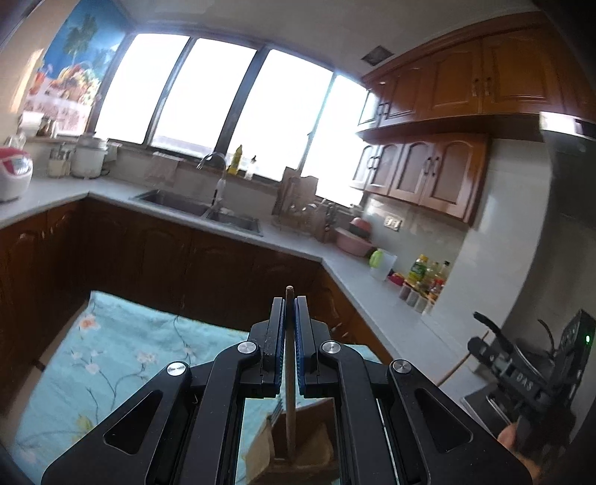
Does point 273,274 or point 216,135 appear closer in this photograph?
point 273,274

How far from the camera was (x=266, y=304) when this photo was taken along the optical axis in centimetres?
128.2

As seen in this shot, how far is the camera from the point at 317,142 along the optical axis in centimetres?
181.4

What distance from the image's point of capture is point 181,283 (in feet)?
3.804

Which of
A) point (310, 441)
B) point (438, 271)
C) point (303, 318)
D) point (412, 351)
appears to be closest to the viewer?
point (303, 318)

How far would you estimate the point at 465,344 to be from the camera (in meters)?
0.618

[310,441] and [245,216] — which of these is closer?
[310,441]

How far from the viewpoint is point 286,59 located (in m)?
1.535

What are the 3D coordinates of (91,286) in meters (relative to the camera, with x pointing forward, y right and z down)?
(1.012, -1.195, 0.253)

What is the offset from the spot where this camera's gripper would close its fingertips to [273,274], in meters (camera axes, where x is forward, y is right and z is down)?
(1.123, -0.075, 0.124)

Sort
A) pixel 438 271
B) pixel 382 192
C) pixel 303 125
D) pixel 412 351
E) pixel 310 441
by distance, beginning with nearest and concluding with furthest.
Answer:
1. pixel 310 441
2. pixel 412 351
3. pixel 438 271
4. pixel 382 192
5. pixel 303 125

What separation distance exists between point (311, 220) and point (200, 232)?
795 mm

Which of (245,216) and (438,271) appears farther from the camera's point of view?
(245,216)

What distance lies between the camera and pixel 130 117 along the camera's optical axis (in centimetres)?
137.7

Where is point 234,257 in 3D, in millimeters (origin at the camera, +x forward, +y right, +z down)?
(1191, -278, 67)

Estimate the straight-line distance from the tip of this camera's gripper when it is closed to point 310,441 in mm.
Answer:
242

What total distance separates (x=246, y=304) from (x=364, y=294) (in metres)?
0.653

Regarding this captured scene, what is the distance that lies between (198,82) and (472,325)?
234.8 centimetres

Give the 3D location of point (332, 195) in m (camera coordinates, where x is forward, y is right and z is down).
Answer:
(1.936, 0.387, -0.428)

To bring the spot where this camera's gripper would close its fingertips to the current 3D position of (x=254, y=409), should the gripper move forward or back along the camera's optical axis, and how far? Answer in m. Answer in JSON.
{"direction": "forward", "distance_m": 0.209}

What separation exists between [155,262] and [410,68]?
6.413 feet

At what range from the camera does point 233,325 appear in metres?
1.269

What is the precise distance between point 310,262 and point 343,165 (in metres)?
1.070

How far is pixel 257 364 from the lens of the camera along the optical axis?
0.244 ft

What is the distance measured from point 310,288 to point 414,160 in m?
0.962

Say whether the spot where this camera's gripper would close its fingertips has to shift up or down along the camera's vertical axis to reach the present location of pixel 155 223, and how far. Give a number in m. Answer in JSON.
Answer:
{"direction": "up", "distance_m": 0.147}

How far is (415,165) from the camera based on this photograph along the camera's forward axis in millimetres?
1083
